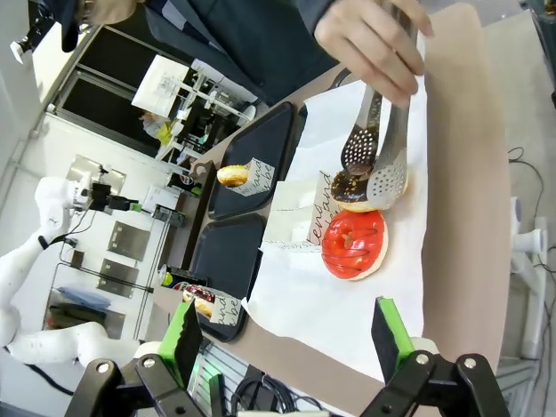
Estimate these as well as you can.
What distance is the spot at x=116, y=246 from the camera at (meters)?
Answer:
3.938 meters.
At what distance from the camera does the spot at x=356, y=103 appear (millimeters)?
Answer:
489 millimeters.
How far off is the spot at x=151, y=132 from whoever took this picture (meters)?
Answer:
3.549 meters.
